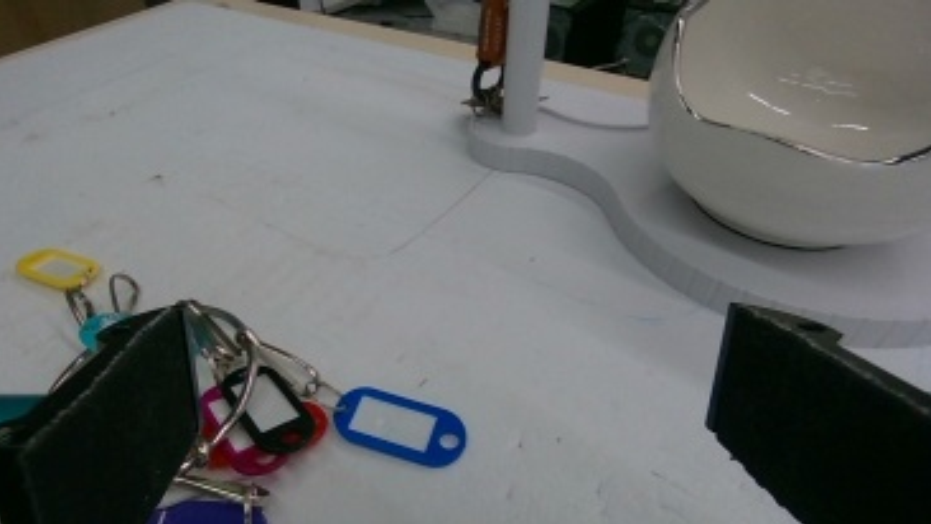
If the picture were mirrored top-to-bottom, would the yellow tag at (62, 270) then sit nearer the top edge than the blue tag at (393, 426)? Return JSON.
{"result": "no"}
After the wrist spins the camera half a turn around its viewing axis, where would the yellow tag at (62, 270) be relative to the blue tag at (393, 426): left or right? Return JSON.
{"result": "right"}
Which direction, right or left, would a camera pan that heads away from the white egg-shaped bowl at (792, 82)? Return JSON.
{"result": "left"}
